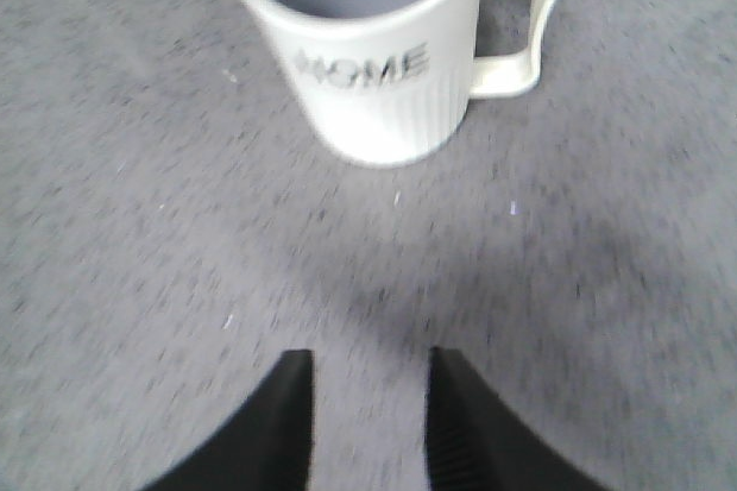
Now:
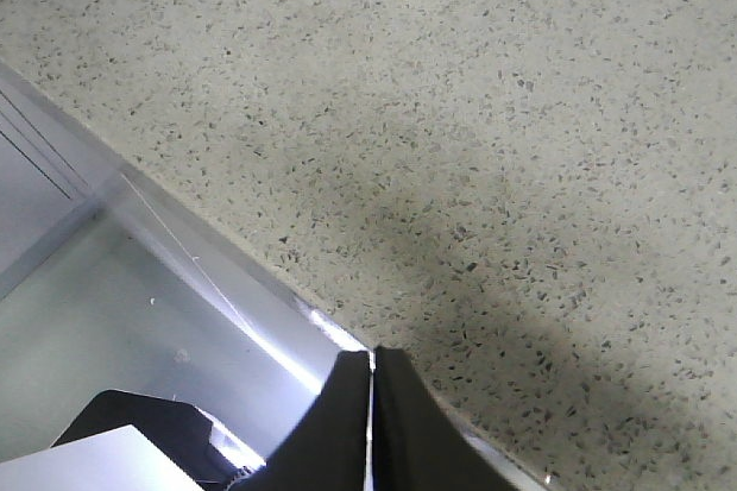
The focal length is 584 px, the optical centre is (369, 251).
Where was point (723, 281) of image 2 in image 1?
out of view
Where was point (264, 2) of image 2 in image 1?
[205, 358]
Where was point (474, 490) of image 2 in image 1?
on the gripper
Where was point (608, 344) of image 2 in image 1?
out of view
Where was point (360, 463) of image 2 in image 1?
on the gripper
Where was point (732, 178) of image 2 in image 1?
out of view
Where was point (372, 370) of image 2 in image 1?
on the gripper
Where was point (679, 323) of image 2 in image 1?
out of view
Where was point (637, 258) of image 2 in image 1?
out of view
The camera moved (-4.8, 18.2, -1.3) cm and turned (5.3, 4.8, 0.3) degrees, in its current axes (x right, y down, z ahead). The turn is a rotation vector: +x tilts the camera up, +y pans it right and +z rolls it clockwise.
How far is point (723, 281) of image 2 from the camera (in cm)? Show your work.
Same point in image 1: out of view, so can't triangulate
Estimated depth ≈ 19.5 cm
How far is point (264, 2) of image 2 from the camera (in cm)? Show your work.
Same point in image 1: (205, 358)
Lens distortion: small
With the camera's turn undone = (205, 358) rotated by (-5.3, -4.8, -0.3) degrees = (147, 420)
Shift in y = 420 − 2 = 418 px
Pixels from centre = 420 − 251 = 169 px
Depth = (focal length × move down − pixels from centre × move ahead) / shift = (584 × 18.2 − 169 × (-1.3)) / 418 = (10628.8 − (-219.7)) / 418 = 10848.5 / 418 = 26.0 cm
